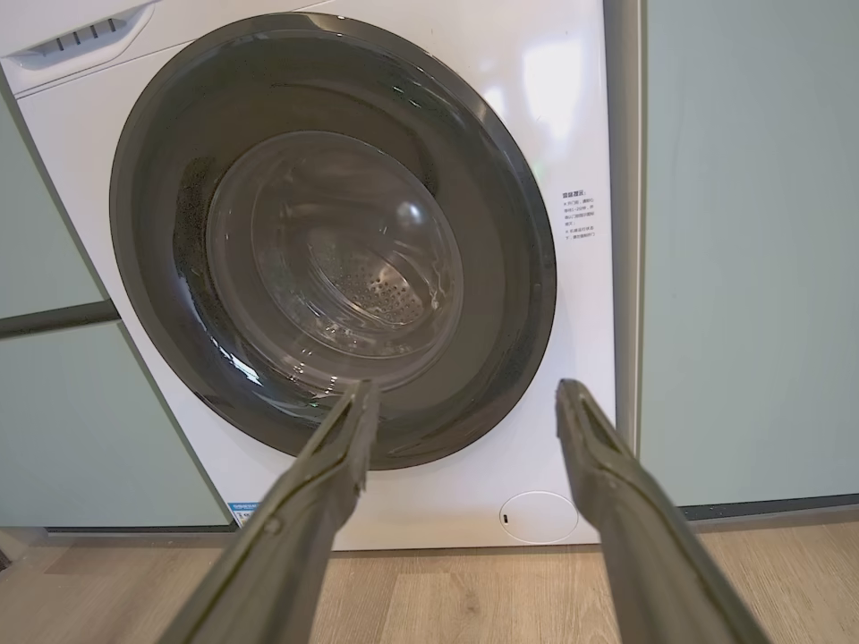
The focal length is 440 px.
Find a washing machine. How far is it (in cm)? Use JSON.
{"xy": [327, 162], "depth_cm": 46.3}
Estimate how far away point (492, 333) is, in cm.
48.7
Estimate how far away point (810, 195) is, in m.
0.442
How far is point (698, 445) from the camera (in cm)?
57.9
